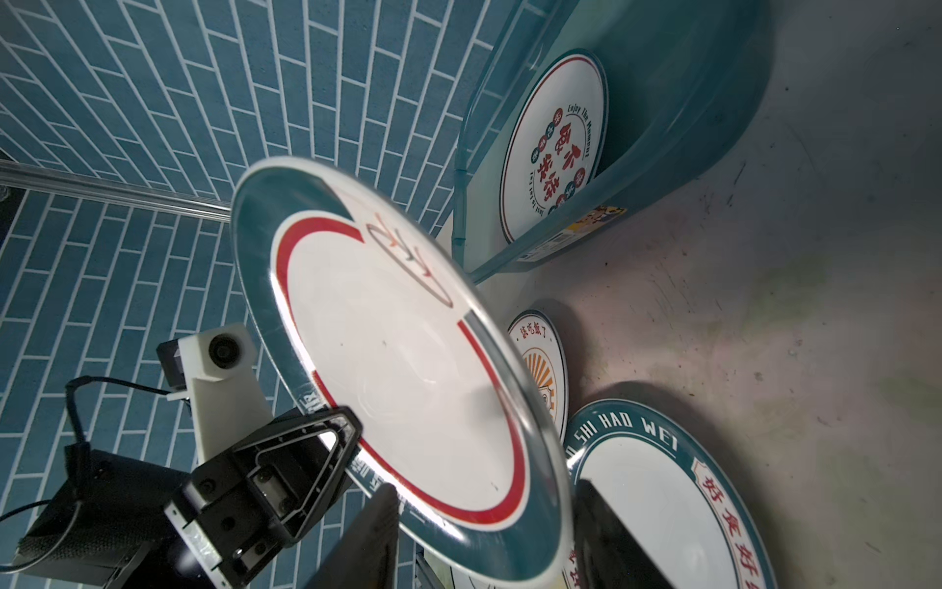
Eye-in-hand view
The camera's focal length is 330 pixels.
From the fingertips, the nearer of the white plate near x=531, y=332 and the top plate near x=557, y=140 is the white plate.
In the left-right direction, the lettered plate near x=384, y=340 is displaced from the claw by 4 cm left.
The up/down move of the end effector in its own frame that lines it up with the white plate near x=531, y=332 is 11 cm down.
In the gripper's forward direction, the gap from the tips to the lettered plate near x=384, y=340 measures 6 cm.
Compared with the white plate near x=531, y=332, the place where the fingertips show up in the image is lower.
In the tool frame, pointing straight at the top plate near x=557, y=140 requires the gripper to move up.
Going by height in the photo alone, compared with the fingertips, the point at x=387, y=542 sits lower.
